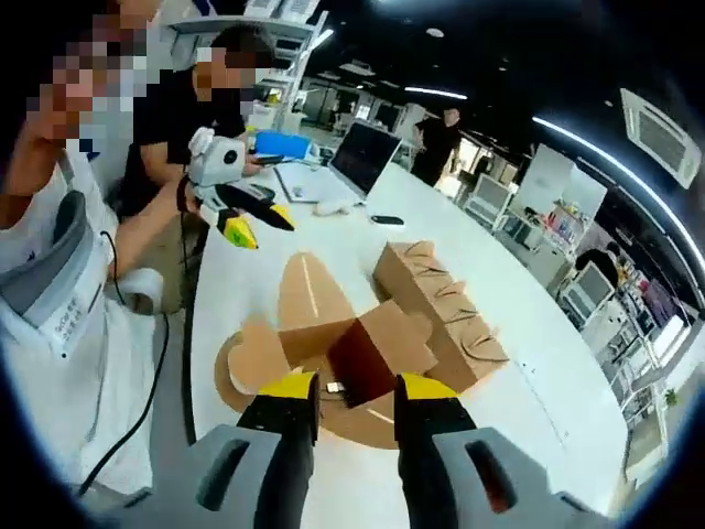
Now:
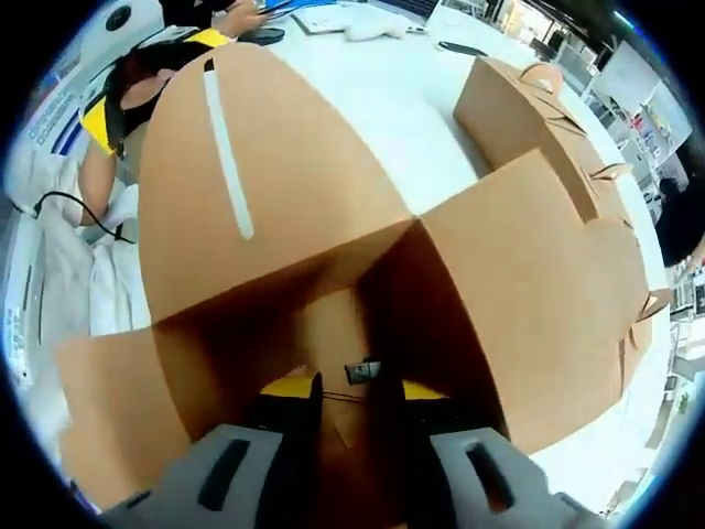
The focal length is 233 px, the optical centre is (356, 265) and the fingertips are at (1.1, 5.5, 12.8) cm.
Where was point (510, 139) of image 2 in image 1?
[398, 286]
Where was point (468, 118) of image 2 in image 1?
[379, 277]
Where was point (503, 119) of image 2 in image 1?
[395, 277]
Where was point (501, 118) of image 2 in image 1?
[394, 276]
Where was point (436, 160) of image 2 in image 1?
[361, 300]
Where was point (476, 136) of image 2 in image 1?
[382, 286]
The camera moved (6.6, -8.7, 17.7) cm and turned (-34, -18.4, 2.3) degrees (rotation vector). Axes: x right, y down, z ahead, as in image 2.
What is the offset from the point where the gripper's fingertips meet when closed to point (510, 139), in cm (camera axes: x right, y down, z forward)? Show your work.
Match in image 1: (398, 286)
Lens distortion: too large to triangulate
Depth: about 13.7 cm
Right of the camera: about 12.5 cm
Down from the camera: about -10.3 cm
Offset = (right, down, depth) - fingertips = (12.5, -10.3, 13.7) - (1.1, 5.5, 12.8) = (11.4, -15.8, 0.9) cm
Between the fingers? no
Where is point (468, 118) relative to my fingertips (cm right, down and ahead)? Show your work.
Match in image 1: (379, 277)
Lens distortion: too large to triangulate
Depth: about 17.7 cm
Right of the camera: about 11.1 cm
Down from the camera: about -14.6 cm
Offset = (right, down, depth) - fingertips = (11.1, -14.6, 17.7) - (1.1, 5.5, 12.8) = (10.0, -20.1, 4.9) cm
Between the fingers? no
